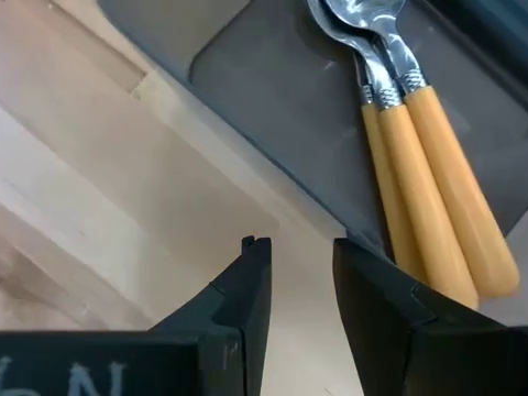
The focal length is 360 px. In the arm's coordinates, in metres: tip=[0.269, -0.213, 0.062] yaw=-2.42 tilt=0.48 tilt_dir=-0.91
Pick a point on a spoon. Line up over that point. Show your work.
Spoon: pixel (470, 215)
Where the gripper would land: (294, 249)
Error right in the image ≈ 0.071 m
Error up in the image ≈ 0.015 m
Image right, in the arm's axes = (cos(yaw), sin(yaw)) = (cos(-2.42), sin(-2.42)) = (-0.751, -0.661)
Image up, in the arm's axes = (-sin(yaw), cos(yaw)) = (0.661, -0.751)
Move = error right × image right + error up × image up = 0.071 × (-0.751, -0.661) + 0.015 × (0.661, -0.751) = (-0.043, -0.058) m
Target = tip + move = (0.269, -0.213) + (-0.043, -0.058) = (0.226, -0.271) m
Distance to move = √((-0.043)² + (-0.058)²) = 0.072 m
Lined up before moving (within 0.02 m)? 0.072 ≥ 0.02, so no
